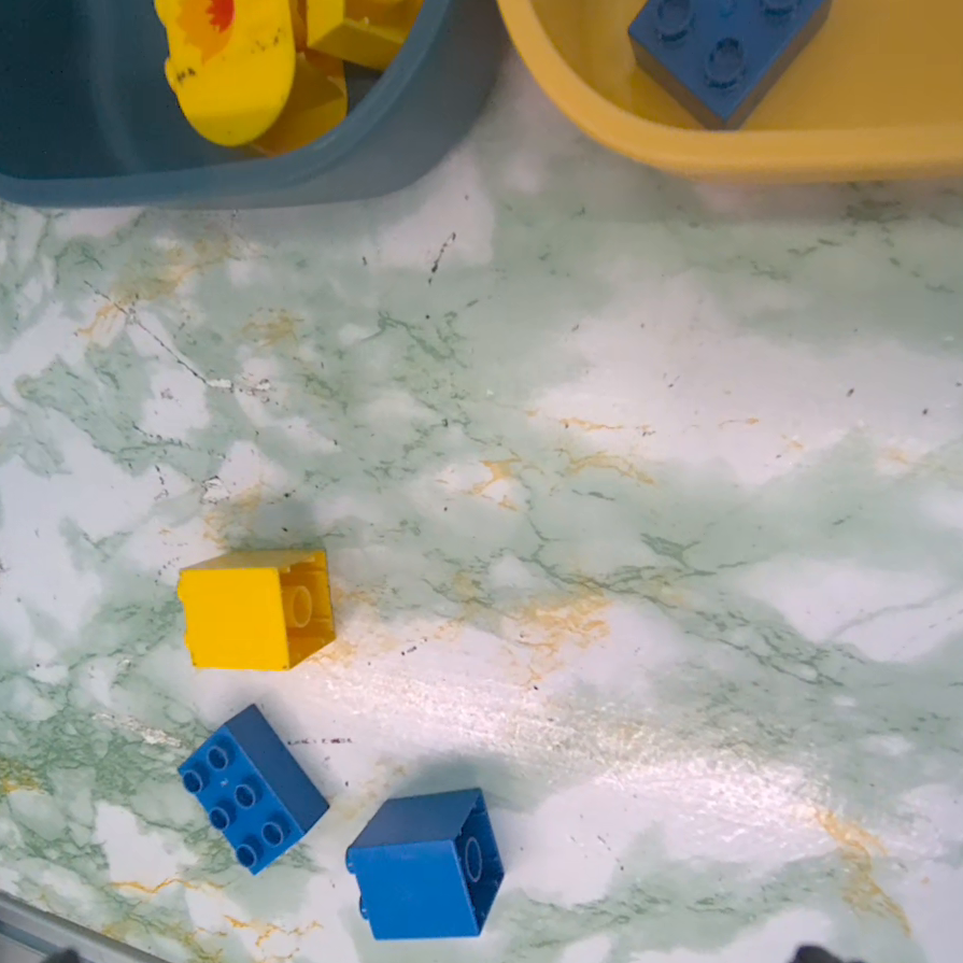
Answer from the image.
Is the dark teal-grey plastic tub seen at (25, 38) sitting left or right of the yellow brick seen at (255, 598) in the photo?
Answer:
left
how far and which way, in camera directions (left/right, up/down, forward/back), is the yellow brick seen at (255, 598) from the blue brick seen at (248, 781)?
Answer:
right 0.010m, then up 0.062m, then back 0.029m
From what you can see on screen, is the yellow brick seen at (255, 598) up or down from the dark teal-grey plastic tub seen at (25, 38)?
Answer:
down
